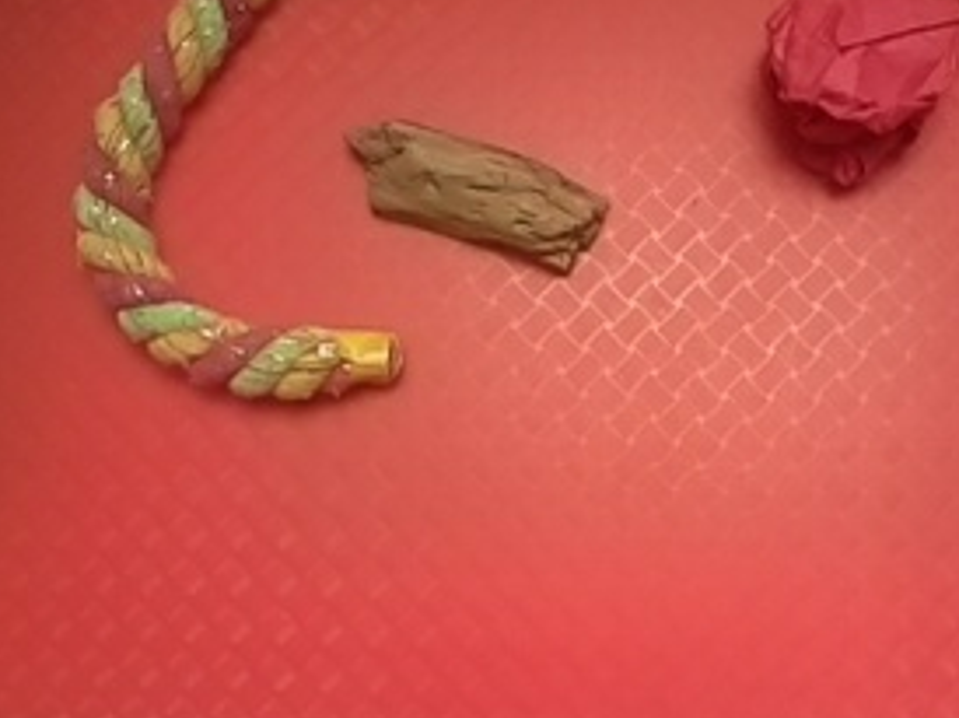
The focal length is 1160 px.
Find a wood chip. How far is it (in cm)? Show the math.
Position in the image: (477, 194)
Opposite edges: (350, 152), (601, 232)
Size in the image = √((601 − 350)² + (232 − 152)²) = 263 px
Actual size ≈ 6.6 cm
Distance = focal length × actual size ÷ size in the image = 1160 × 6.6 ÷ 263 = 29.1 cm
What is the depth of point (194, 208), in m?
0.29
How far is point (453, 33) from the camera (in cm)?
29.5
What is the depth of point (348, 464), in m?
0.29
